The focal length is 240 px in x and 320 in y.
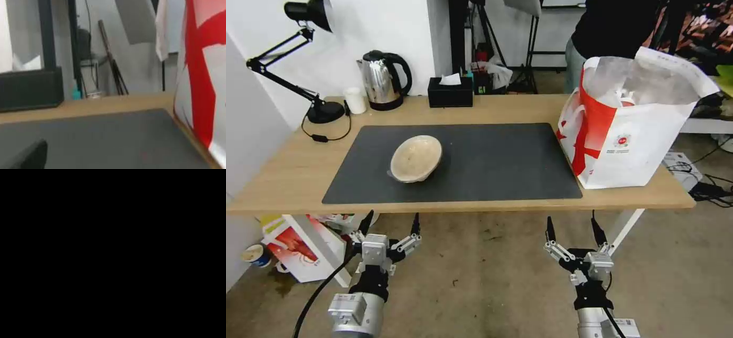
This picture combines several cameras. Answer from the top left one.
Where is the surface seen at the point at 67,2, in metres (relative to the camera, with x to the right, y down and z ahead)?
(-0.289, -0.386, 1.605)

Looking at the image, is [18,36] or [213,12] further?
[18,36]

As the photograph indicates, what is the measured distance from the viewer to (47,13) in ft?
3.49

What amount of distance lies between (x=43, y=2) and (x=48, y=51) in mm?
152

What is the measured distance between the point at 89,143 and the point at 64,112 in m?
0.33

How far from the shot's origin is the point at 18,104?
0.89 m

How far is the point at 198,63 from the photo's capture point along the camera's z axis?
344 mm

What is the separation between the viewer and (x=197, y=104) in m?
0.37

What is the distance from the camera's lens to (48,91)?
91.3 cm

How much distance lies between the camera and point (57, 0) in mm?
1417

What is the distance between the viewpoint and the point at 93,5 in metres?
2.68

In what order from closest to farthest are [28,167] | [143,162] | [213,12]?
1. [28,167]
2. [213,12]
3. [143,162]

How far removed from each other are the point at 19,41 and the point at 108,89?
71.46 inches

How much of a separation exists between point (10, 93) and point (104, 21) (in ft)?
6.36

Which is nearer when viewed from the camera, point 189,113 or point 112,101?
point 189,113

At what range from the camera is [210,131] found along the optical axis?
351mm

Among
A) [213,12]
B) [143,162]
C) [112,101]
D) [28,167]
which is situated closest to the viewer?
[28,167]

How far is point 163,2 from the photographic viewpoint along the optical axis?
474mm

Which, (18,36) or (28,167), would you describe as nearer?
(28,167)

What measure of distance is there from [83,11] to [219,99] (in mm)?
2438

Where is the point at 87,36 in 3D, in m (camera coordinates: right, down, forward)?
(-0.237, -0.328, 2.291)

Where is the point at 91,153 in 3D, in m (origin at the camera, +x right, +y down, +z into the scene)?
(-0.040, 0.095, 0.443)

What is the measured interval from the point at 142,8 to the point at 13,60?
102.5cm
